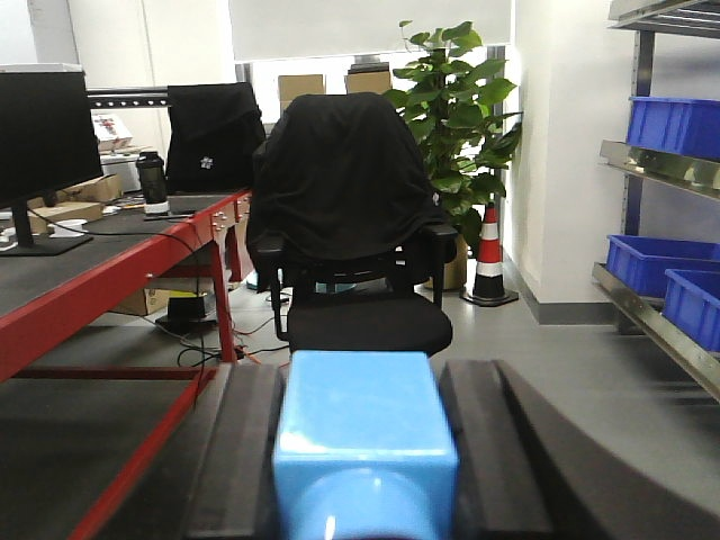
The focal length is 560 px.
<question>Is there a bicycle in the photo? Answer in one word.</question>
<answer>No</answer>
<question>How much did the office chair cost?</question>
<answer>The photo can't tell.</answer>
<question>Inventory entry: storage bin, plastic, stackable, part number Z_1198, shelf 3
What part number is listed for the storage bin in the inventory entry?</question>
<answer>Z_1198</answer>
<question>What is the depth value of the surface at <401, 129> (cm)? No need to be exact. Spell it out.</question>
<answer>one hundred ninety-one centimetres</answer>
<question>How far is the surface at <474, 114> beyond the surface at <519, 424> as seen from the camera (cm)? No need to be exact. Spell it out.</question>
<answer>two hundred fifty-seven centimetres</answer>
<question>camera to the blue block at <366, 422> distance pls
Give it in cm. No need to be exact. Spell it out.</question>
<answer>nine centimetres</answer>
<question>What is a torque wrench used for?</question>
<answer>It tightens a bolt or nut to a set torque.</answer>
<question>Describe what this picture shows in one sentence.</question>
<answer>A blue object is held close to the camera between dark gripper fingers, in a workspace with an office chair, a red-framed workbench, a tall leafy plant and metal shelves holding blue bins.</answer>
